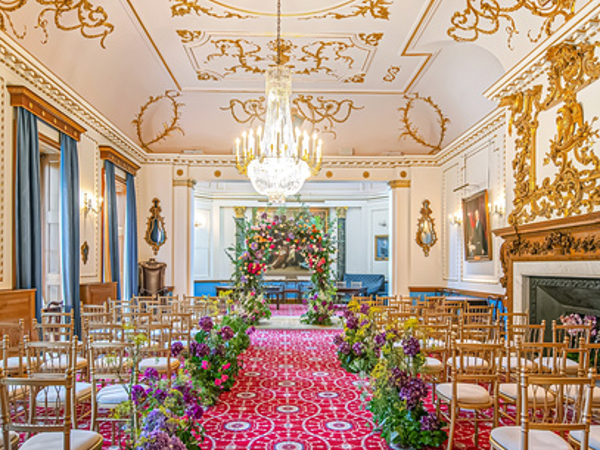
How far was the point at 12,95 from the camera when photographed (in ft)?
20.7

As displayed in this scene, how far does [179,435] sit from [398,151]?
36.0 ft

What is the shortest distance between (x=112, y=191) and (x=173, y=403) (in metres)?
8.11

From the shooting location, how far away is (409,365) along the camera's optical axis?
13.2ft

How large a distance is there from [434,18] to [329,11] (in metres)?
1.73

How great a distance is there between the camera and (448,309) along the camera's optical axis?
22.1ft

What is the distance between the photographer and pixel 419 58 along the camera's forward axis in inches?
371

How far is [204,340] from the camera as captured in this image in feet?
17.4

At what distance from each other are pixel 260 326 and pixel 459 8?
7674 millimetres

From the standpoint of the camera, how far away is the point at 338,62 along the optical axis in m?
9.76

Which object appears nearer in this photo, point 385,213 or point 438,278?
point 438,278

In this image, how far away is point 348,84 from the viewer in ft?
35.9

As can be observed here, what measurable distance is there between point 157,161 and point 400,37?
7.13m

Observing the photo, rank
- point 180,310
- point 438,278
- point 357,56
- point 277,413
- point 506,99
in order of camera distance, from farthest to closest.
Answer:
point 438,278 > point 357,56 > point 506,99 > point 180,310 > point 277,413

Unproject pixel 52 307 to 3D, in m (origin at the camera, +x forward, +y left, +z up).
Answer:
(6.76, 3.88, -1.30)

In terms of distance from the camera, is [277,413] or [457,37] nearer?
[277,413]

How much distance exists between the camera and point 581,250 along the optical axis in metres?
5.71

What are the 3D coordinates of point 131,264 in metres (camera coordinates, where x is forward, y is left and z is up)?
(10.88, 4.18, -1.00)

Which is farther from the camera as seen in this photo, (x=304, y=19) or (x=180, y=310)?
(x=304, y=19)

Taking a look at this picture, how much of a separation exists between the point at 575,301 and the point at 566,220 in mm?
1148

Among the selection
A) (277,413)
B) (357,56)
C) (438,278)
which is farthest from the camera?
(438,278)

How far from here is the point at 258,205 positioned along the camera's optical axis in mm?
18159

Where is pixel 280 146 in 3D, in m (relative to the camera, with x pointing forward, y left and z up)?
(6.90, 0.30, 1.17)
